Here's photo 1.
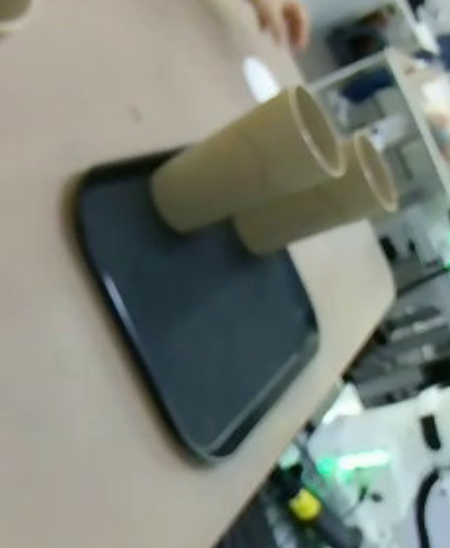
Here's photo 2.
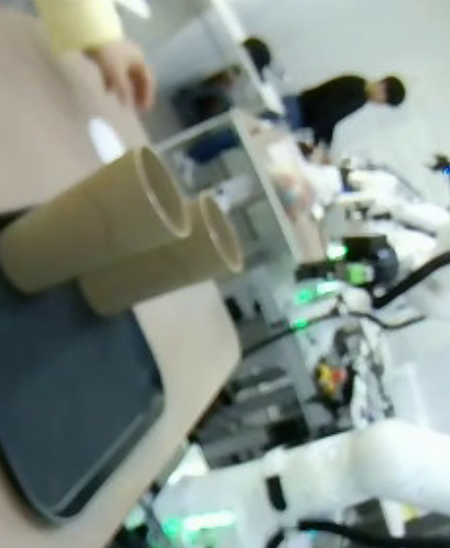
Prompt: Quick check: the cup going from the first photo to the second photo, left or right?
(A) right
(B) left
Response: (B)

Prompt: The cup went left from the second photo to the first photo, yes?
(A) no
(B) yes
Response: (A)

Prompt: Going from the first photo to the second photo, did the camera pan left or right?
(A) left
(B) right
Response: (B)

